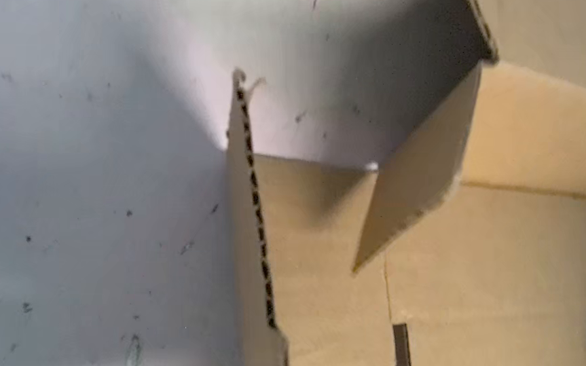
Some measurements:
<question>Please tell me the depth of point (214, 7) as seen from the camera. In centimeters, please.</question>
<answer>14.3 centimeters</answer>
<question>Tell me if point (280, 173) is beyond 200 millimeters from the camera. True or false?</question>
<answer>False</answer>
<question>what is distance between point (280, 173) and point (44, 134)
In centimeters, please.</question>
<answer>6.7 centimeters</answer>
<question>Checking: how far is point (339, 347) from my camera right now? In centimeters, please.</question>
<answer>14.0 centimeters</answer>
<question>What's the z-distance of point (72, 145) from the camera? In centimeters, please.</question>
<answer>12.4 centimeters</answer>
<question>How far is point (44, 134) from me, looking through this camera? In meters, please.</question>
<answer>0.121 meters</answer>
